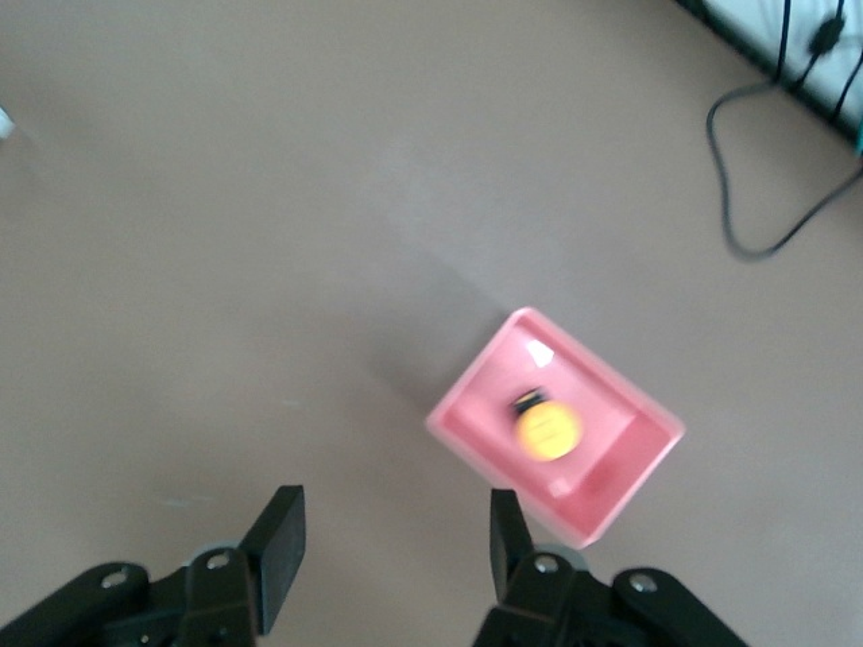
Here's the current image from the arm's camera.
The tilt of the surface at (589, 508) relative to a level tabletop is 84 degrees.
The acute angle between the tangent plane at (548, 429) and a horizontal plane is 2 degrees.
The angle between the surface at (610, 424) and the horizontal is 2 degrees.
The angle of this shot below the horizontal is 87 degrees.
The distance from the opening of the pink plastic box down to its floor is 7 cm.
